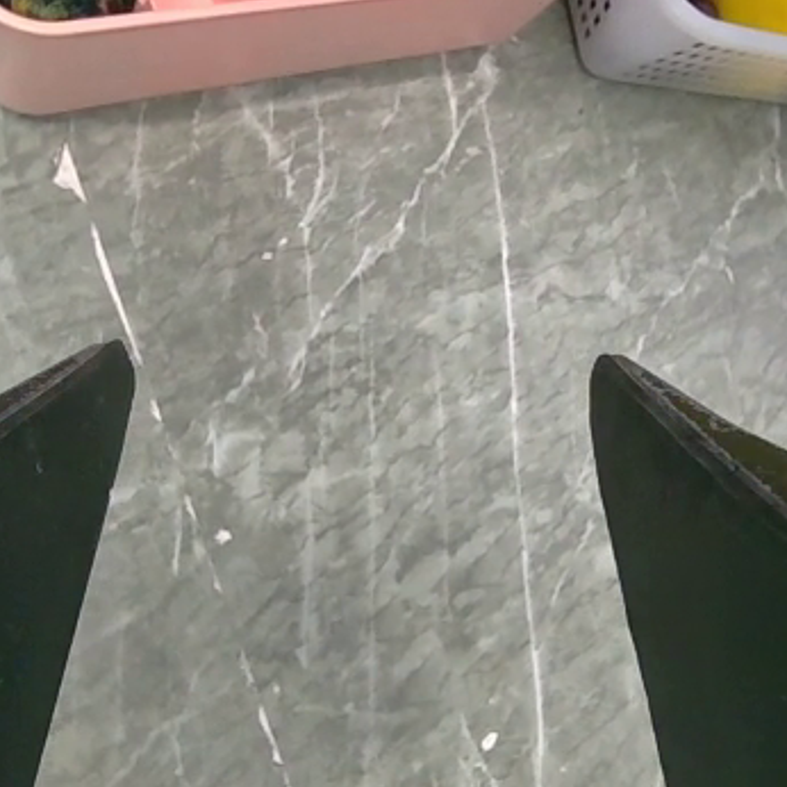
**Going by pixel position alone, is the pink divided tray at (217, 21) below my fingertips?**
no

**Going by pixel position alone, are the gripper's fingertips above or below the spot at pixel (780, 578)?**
above

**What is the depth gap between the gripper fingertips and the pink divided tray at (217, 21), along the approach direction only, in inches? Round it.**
8 inches

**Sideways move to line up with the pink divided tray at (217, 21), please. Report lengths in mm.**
63 millimeters left

